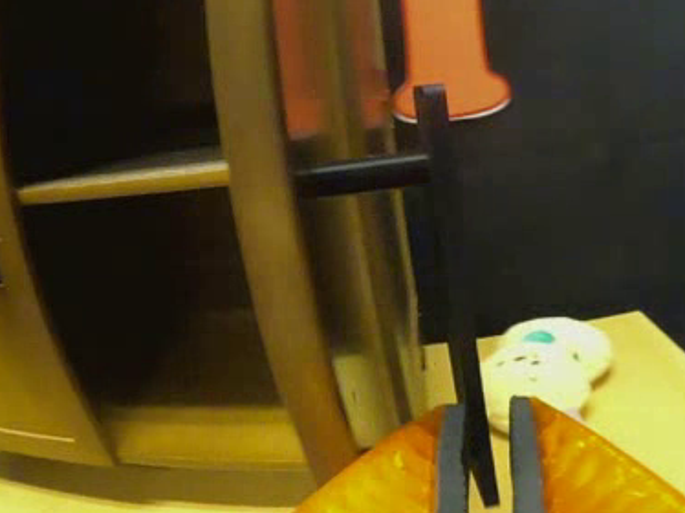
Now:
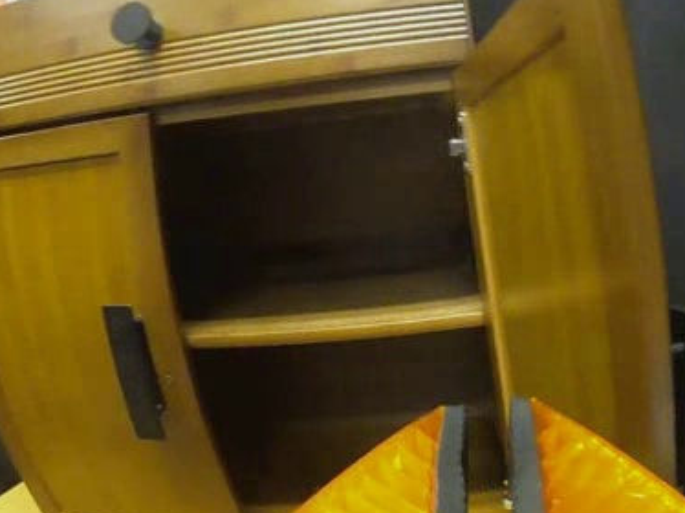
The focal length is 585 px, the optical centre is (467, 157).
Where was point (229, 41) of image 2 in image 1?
out of view
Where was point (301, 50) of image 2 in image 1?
out of view
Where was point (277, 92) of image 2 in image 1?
out of view
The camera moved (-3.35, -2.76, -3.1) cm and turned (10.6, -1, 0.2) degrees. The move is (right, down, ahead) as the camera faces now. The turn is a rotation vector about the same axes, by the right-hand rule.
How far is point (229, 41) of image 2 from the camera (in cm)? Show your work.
Match in image 1: out of view, so can't triangulate
Depth by eye ≈ 15.8 cm
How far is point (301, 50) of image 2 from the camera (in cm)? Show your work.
Match in image 1: out of view, so can't triangulate
Depth by eye ≈ 16.1 cm
